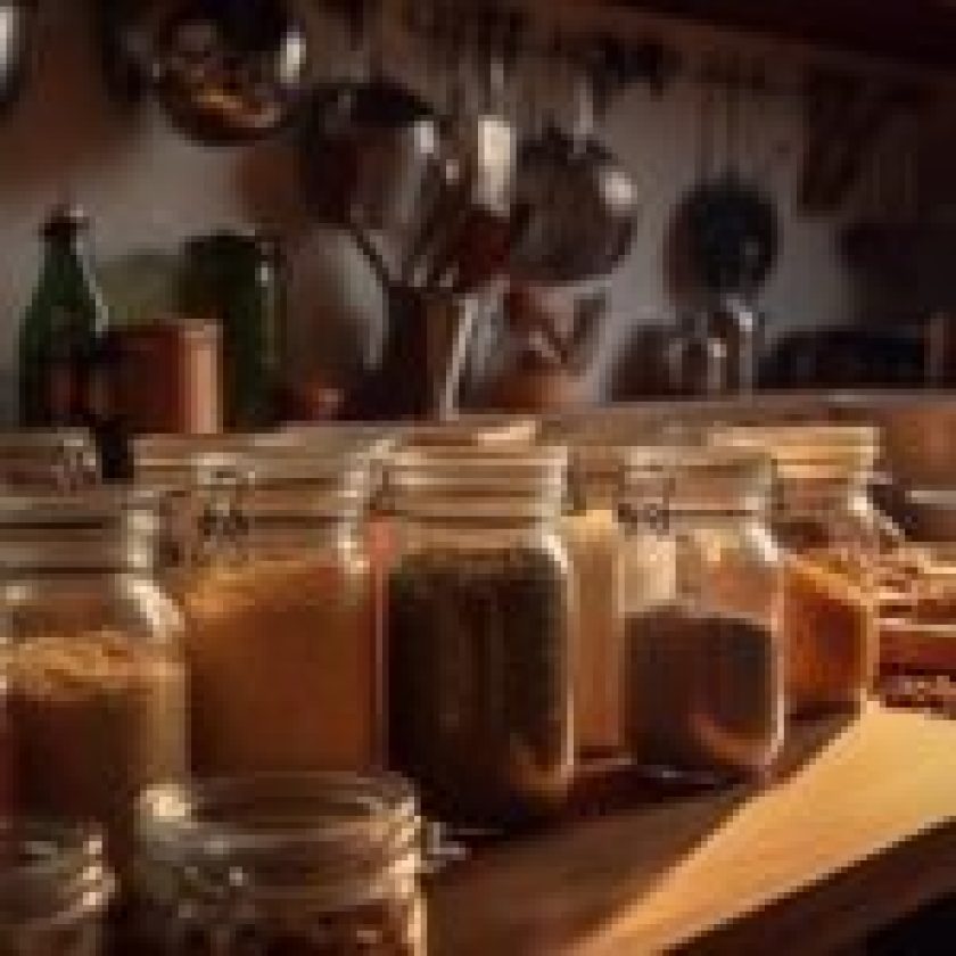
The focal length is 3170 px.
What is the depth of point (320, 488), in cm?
182.5
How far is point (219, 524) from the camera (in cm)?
182.9
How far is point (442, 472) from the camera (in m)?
1.874
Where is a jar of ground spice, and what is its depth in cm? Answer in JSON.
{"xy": [481, 635], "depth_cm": 184.6}
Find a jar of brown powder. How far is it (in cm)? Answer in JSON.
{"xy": [282, 617], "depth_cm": 179.5}
